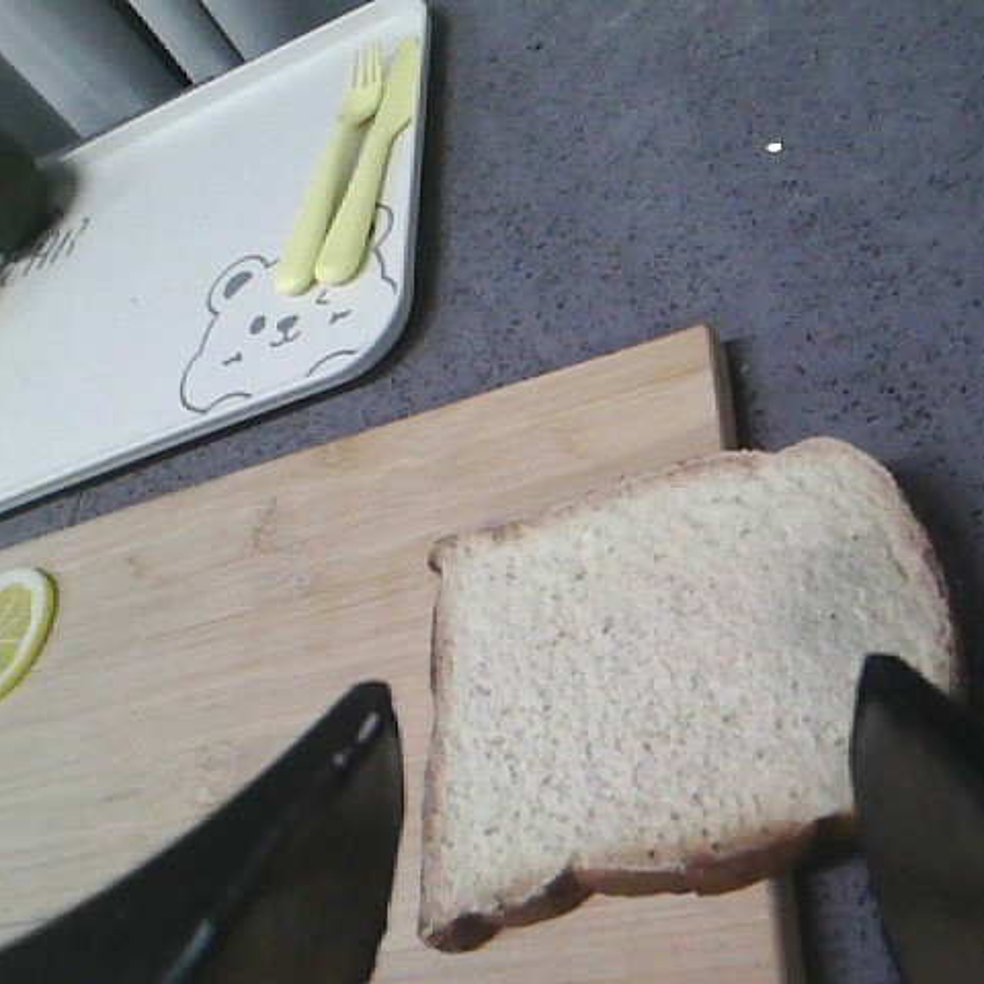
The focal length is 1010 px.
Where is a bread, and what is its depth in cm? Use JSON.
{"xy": [650, 646], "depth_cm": 25.6}
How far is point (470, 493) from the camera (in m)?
0.332
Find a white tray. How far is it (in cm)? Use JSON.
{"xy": [103, 337], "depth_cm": 51.0}
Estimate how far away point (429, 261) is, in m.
0.437
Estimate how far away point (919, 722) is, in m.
0.095
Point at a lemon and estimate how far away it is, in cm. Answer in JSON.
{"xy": [9, 613], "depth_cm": 39.4}
